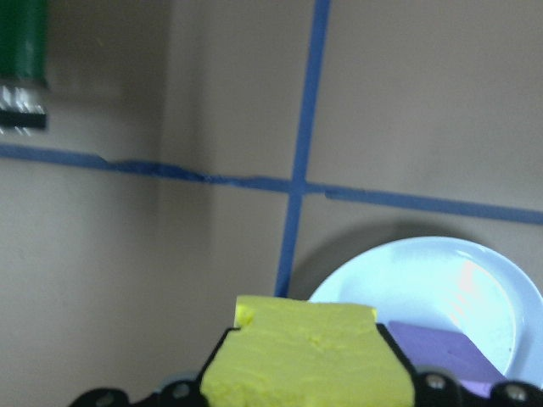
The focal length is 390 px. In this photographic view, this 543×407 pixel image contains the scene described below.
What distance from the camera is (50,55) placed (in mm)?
257

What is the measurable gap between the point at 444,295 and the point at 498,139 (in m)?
0.12

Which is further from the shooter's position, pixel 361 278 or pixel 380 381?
pixel 361 278

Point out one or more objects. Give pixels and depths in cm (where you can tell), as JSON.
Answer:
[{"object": "light blue plate", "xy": [476, 281], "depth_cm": 28.5}, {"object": "yellow block", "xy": [305, 355]}]

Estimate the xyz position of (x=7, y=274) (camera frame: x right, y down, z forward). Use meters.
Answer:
(-0.198, 0.053, 0.288)

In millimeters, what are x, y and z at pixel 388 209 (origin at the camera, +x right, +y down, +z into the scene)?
(80, 4, 277)

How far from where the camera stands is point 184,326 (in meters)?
0.30

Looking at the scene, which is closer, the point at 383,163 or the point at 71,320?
the point at 383,163

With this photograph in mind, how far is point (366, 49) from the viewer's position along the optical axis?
0.25 m

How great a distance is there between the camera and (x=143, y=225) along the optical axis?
27.9 centimetres

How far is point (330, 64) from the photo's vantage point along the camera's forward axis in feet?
0.83

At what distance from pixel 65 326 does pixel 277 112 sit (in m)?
0.23

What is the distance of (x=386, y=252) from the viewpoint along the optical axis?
0.909 ft

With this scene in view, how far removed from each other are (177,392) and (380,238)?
8.02 inches

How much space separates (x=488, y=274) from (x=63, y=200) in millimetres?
308

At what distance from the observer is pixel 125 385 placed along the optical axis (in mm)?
307

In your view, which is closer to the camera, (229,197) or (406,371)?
(406,371)

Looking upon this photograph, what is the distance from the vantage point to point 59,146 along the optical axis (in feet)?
0.88
